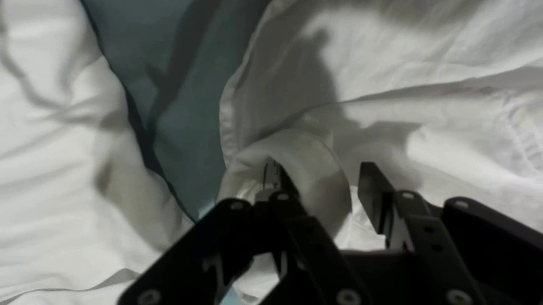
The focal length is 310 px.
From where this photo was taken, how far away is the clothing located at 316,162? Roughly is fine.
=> around 6 inches
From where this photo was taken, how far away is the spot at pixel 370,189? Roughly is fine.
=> around 6 inches
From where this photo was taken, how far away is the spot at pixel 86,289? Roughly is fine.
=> around 8 inches
